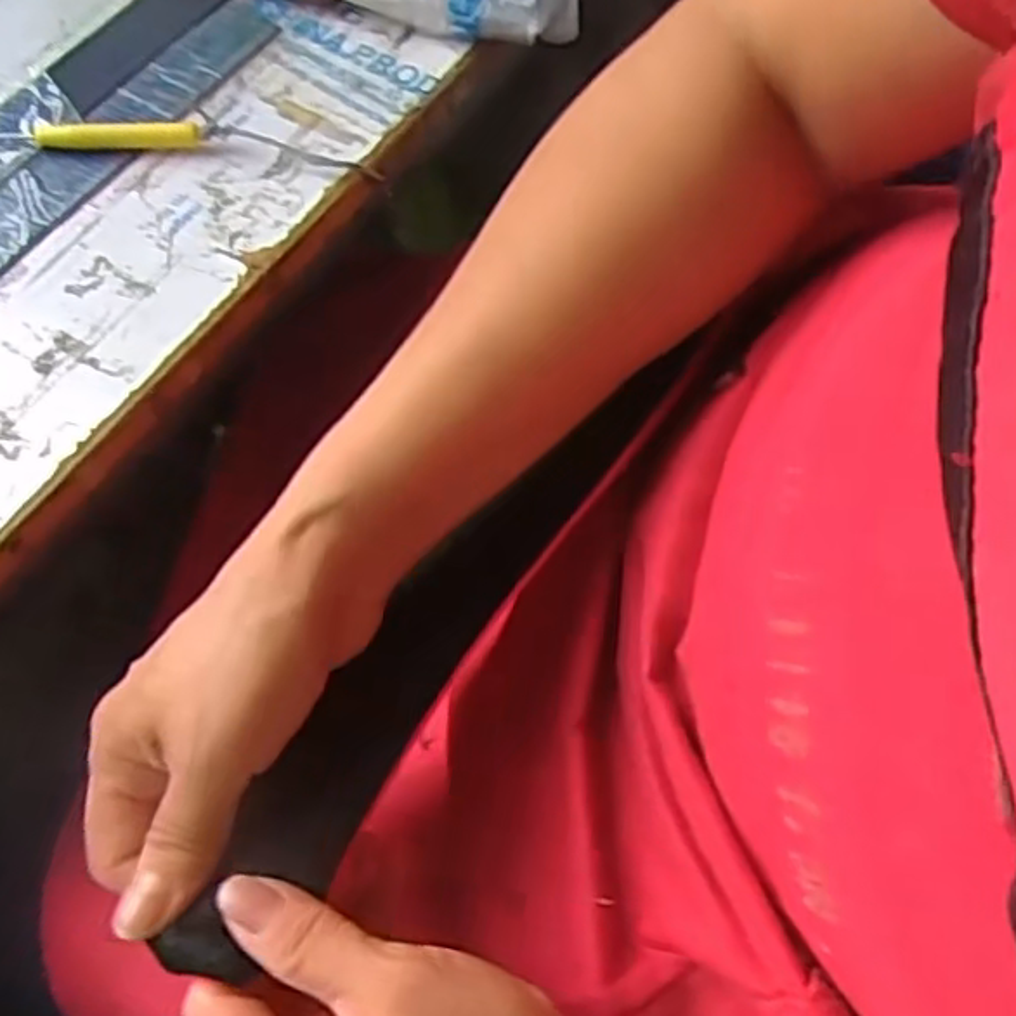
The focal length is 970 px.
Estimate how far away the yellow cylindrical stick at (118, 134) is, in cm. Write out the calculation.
Opposite edges: (31, 137), (204, 135)
Physical size ≈ 7.9 cm
Size in the image = √((204 - 31)² + (137 - 135)²) = 173 px
Distance from the camera = focal length · physical size / size in the image = 970 · 7.9 / 173 = 44.3 cm
